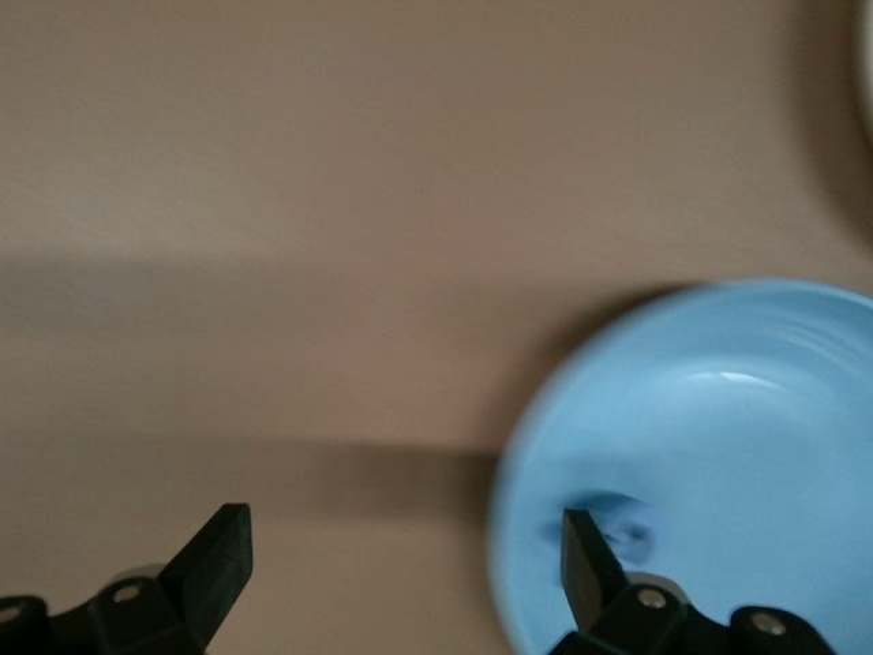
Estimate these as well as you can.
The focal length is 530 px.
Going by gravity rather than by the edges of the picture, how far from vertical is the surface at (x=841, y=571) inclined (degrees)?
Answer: 69
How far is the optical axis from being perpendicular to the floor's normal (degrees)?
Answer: 84
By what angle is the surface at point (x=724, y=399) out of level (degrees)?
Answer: 1
